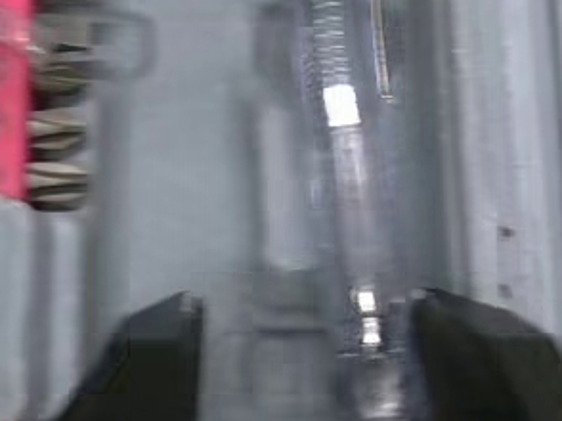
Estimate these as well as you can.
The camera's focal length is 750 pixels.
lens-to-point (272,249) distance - 0.110 metres.
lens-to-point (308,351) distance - 0.109 metres.
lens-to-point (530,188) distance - 0.108 metres.
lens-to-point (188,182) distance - 0.114 metres.
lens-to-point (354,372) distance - 0.107 metres.
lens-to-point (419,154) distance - 0.112 metres.
